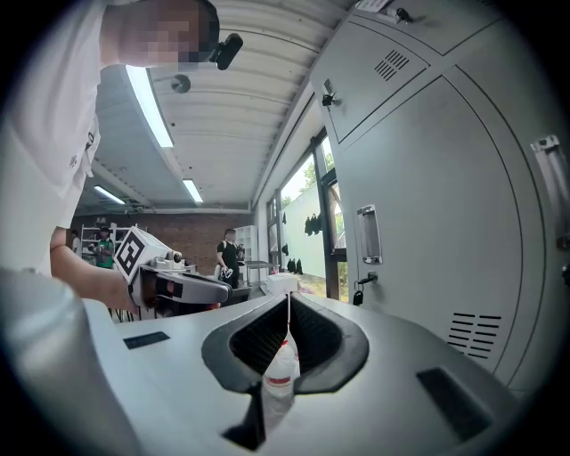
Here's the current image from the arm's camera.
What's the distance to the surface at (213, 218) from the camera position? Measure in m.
4.422
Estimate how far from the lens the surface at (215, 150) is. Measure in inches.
80.8
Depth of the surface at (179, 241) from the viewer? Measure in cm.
395.5
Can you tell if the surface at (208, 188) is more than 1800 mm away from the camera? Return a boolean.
true
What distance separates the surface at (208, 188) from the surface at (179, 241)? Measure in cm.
228.8
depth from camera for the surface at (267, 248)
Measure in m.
4.059
